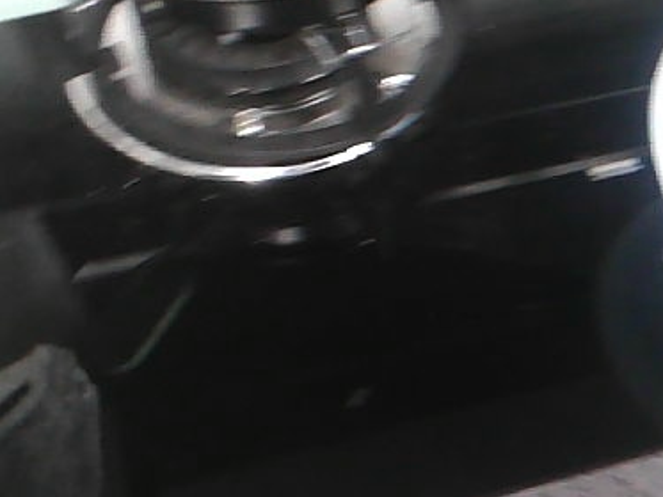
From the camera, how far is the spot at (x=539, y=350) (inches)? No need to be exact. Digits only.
13
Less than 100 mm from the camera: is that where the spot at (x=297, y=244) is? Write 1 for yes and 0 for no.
0
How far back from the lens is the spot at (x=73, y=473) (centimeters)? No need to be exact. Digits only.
9
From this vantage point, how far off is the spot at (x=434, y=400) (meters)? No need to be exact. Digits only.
0.31
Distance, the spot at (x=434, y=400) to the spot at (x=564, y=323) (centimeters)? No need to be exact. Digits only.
6
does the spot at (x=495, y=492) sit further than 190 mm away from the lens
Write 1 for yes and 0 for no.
1
